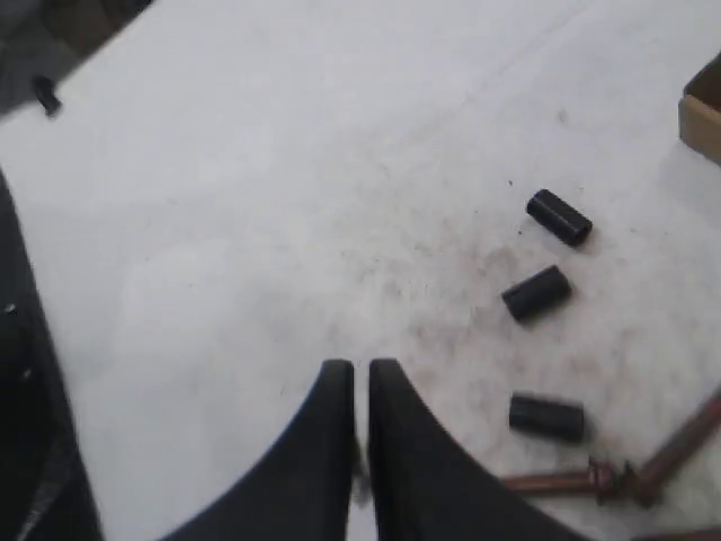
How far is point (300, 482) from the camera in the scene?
0.072 m

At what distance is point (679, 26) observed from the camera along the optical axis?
0.348m

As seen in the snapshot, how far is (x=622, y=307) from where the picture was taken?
0.974 feet

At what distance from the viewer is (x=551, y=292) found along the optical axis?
30.2 cm

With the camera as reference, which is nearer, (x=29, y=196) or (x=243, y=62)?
(x=243, y=62)

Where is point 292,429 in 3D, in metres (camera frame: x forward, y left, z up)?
(0.087, 0.011, -0.029)

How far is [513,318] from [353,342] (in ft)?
0.334

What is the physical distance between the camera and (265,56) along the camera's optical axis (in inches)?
20.21

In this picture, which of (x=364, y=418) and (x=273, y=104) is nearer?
(x=364, y=418)

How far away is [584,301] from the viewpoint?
30.6cm

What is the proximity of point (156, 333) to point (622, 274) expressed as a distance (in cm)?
33.1

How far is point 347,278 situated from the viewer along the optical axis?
1.235 ft

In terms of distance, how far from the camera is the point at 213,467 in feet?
1.185

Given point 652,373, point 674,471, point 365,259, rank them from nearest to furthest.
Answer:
point 674,471 < point 652,373 < point 365,259

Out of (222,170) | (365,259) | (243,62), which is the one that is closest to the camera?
(365,259)

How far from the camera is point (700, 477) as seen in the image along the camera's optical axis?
25.4cm

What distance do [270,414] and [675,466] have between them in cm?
22.8

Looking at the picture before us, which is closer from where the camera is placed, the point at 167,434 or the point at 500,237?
the point at 500,237

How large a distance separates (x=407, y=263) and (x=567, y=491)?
158 mm

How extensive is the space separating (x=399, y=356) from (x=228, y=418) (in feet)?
0.416

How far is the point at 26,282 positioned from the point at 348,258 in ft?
1.078

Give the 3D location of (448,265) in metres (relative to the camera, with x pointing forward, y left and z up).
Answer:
(0.349, -0.055, -0.012)

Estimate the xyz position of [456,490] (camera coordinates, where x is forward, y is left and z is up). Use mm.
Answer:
(70, -12, -31)
